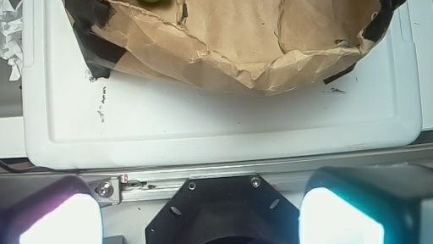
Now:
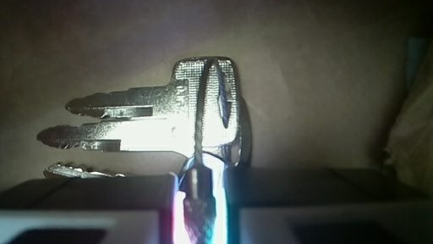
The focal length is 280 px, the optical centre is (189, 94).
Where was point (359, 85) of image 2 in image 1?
out of view
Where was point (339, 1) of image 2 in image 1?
out of view
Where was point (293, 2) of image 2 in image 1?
out of view
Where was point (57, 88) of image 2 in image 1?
out of view
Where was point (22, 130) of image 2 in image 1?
out of view
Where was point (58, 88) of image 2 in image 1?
out of view
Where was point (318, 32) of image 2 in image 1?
out of view
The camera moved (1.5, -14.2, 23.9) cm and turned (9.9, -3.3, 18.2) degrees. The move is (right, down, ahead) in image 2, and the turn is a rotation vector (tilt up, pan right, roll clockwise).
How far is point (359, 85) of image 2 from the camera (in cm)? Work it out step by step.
In image 1: out of view, so can't triangulate
Estimated depth ≈ 7.5 cm
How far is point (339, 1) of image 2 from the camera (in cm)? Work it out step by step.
In image 1: out of view, so can't triangulate
Estimated depth ≈ 7.5 cm
